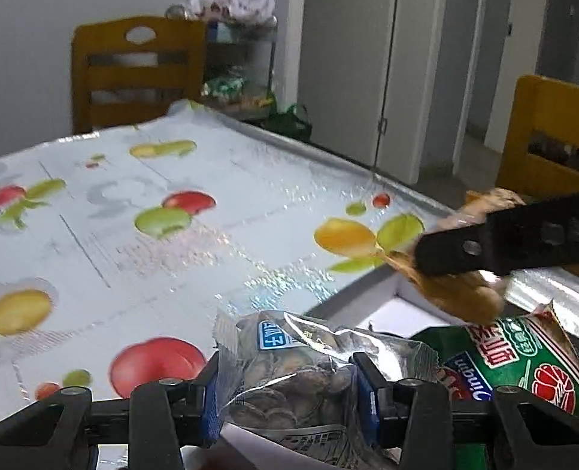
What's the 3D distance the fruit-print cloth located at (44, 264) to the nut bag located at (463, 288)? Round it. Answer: roughly 33 centimetres
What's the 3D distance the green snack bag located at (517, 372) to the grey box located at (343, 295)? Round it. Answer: roughly 12 centimetres
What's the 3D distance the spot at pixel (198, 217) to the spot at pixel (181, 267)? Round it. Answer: roughly 8 centimetres
